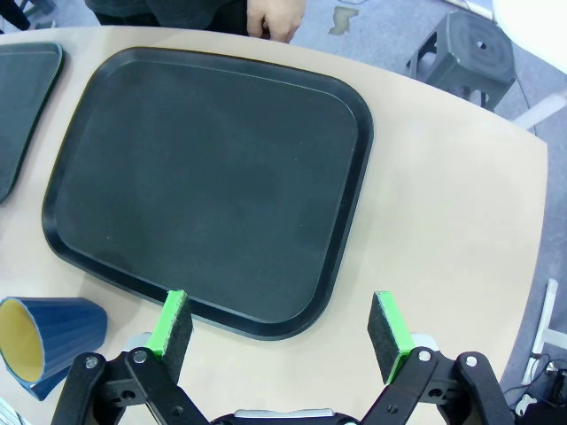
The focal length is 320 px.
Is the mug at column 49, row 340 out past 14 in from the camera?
no

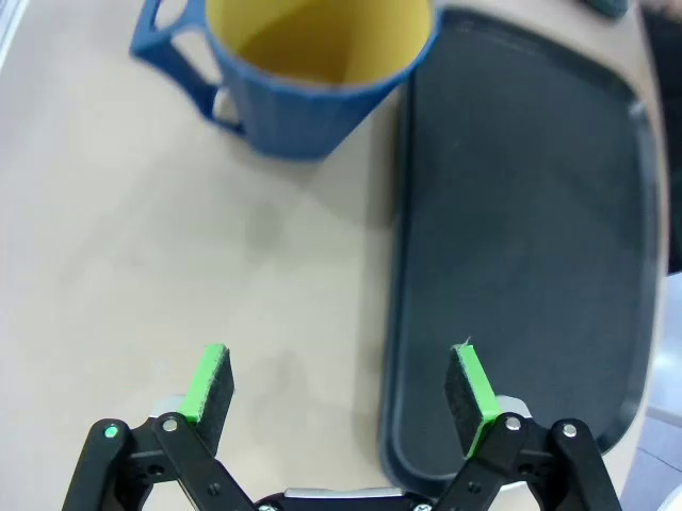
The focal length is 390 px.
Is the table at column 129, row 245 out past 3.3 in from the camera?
yes

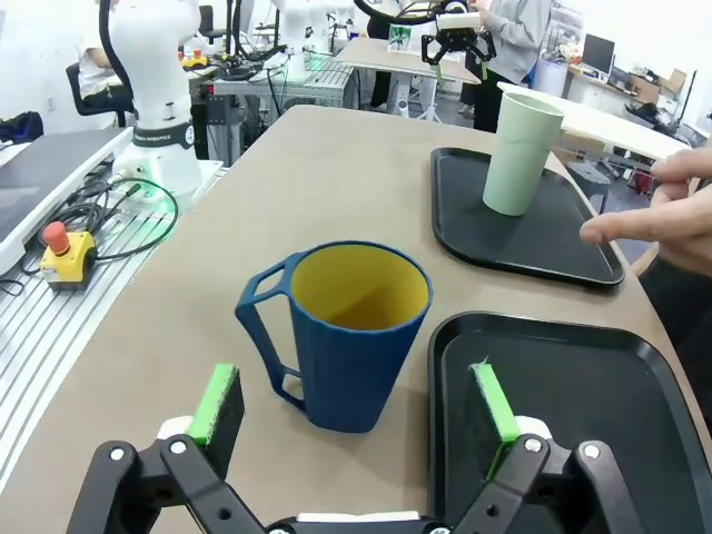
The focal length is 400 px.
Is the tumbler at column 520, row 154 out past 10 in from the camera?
yes

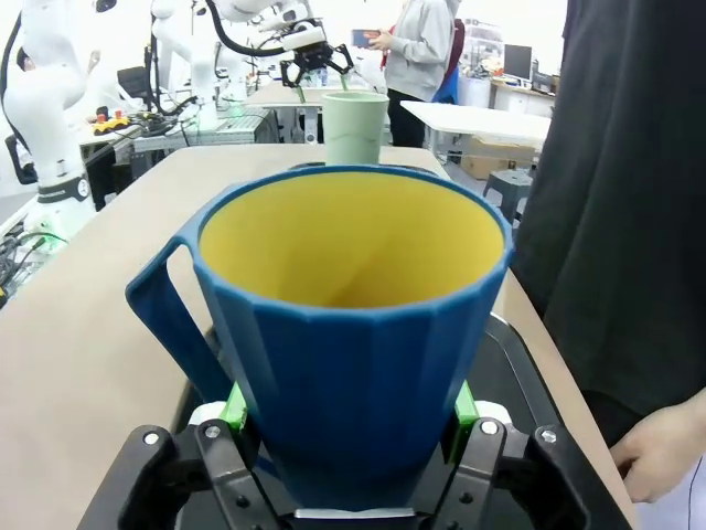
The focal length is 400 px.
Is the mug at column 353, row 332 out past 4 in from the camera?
no

